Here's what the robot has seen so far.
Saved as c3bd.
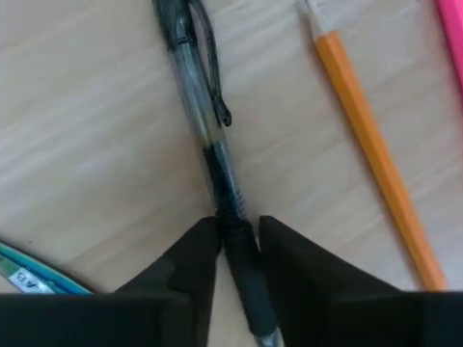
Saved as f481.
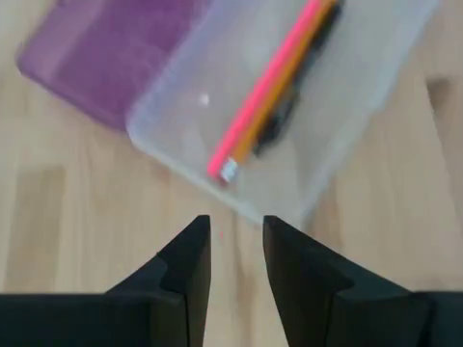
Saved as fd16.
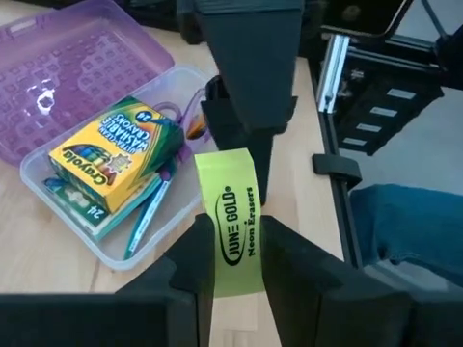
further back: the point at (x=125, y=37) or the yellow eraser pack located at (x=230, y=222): The point at (x=125, y=37)
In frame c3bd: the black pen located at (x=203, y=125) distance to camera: 8.8 cm
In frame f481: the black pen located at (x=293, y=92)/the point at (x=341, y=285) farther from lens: The black pen located at (x=293, y=92)
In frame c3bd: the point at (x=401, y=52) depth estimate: 10.2 cm
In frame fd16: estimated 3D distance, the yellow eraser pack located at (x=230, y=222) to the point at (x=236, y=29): 5.9 cm
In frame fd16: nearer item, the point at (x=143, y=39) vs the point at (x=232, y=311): The point at (x=232, y=311)
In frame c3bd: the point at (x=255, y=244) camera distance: 9.9 cm
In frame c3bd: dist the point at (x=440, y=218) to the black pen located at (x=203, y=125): 8.5 cm
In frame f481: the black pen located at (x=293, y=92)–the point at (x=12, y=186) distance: 24.5 cm
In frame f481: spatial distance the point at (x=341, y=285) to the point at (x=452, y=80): 22.0 cm
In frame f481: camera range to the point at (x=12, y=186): 25.5 cm
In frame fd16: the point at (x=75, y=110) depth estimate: 32.4 cm
